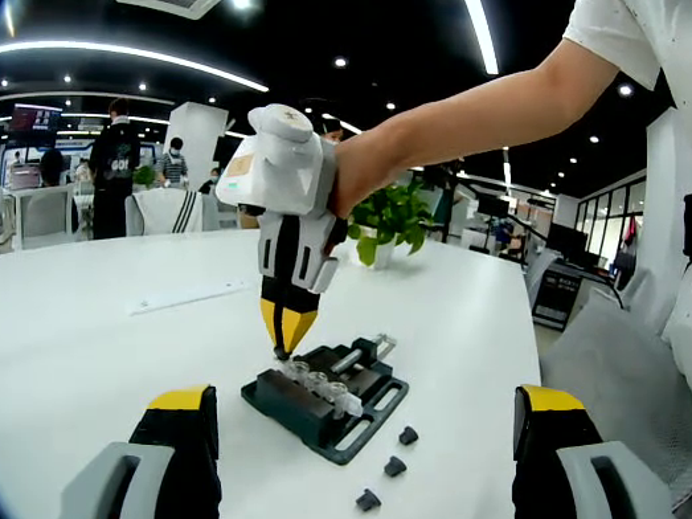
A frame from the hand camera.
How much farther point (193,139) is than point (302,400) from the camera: 427.9 cm.
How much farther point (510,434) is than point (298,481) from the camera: 6.0 cm.
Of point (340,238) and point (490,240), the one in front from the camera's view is point (340,238).
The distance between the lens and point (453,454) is 21.0 cm.
